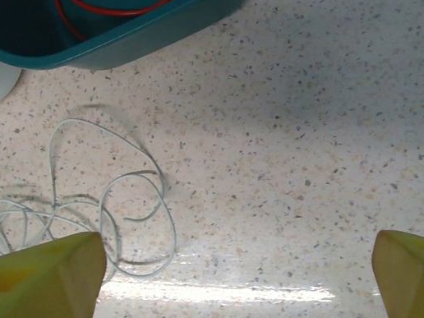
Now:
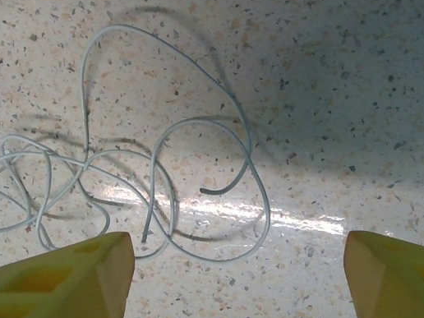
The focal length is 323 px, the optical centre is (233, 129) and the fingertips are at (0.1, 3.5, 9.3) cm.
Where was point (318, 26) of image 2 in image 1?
[198, 106]
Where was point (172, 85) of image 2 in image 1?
[111, 153]
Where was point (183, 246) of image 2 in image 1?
[126, 269]
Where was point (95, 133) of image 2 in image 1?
[60, 193]
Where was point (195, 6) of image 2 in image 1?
[122, 101]
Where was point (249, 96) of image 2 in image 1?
[161, 155]
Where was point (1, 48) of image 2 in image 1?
out of view
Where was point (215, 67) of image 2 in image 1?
[138, 139]
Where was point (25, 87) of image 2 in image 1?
[10, 165]
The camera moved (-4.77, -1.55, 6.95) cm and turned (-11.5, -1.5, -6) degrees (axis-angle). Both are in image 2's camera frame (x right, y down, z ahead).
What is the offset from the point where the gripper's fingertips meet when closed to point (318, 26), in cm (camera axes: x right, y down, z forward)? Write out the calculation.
In image 1: (198, 106)
Lens distortion: small
With the camera's turn undone = (198, 106) rotated by (11.5, 1.5, 6) degrees = (212, 36)
Shift in x = 212 - 318 = -106 px
Pixels from centre = 212 - 233 = -21 px
Depth = (focal length * move right - pixels from centre * move ahead) / shift = (323 * (-4.77) - (-21) * 6.95) / (-106) = (-1540.71 - (-145.95)) / (-106) = -1394.76 / (-106) = 13.2 cm
Right of the camera = (x - centre x) * depth / focal length = (318 - 233) * 13.2 / 323 = 3.5 cm
Down from the camera = (y - centre y) * depth / focal length = (26 - 129) * 13.2 / 323 = -4.2 cm
From the fingertips = (right, down, depth) - fingertips = (3.5, -4.2, 13.2) - (0.1, 3.5, 9.3) = (3.4, -7.7, 3.9) cm
Between the fingers? no
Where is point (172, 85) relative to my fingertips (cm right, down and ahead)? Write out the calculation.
In image 1: (111, 153)
Lens distortion: small
With the camera's turn undone = (111, 153) rotated by (11.5, 1.5, 6) degrees = (121, 76)
Shift in x = 121 - 172 = -51 px
Pixels from centre = 121 - 233 = -112 px
Depth = (focal length * move right - pixels from centre * move ahead) / shift = (323 * (-4.77) - (-112) * 6.95) / (-51) = (-1540.71 - (-778.4)) / (-51) = -762.31 / (-51) = 14.9 cm
Right of the camera = (x - centre x) * depth / focal length = (172 - 233) * 14.9 / 323 = -2.8 cm
Down from the camera = (y - centre y) * depth / focal length = (85 - 129) * 14.9 / 323 = -2.0 cm
From the fingertips = (right, down, depth) - fingertips = (-2.8, -2.0, 14.9) - (0.1, 3.5, 9.3) = (-2.9, -5.5, 5.6) cm
Between the fingers? no
